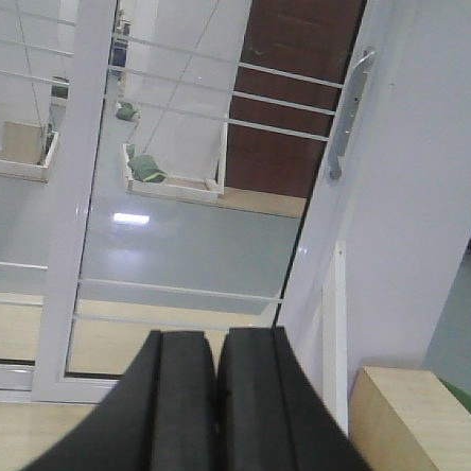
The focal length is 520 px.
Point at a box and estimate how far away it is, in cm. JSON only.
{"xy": [423, 445], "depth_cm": 126.0}
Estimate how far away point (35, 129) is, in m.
1.213
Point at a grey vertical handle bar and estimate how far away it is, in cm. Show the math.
Pixel: (355, 84)
Opposite edges: (329, 176), (366, 47)
Span in the image = √((366 − 329)² + (176 − 47)²) = 134 px
Physical span ≈ 32.5 cm
Distance = focal length × physical span ÷ span in the image = 520 × 32.5 ÷ 134 = 126.1 cm
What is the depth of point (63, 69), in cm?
117.5
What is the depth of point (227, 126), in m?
1.288
